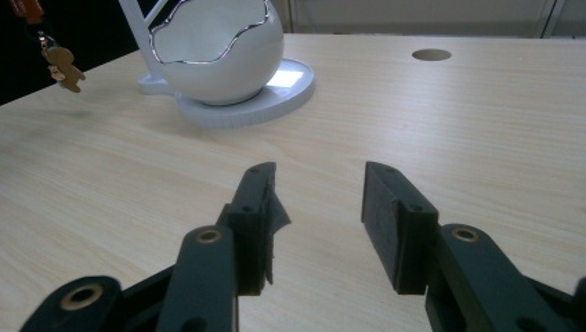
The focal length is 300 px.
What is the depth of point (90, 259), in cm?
19.5
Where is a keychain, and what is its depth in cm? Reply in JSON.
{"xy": [65, 74], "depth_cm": 36.1}
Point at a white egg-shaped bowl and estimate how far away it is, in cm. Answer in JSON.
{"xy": [216, 42], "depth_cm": 35.3}
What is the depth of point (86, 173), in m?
0.28
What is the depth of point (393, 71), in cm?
37.8
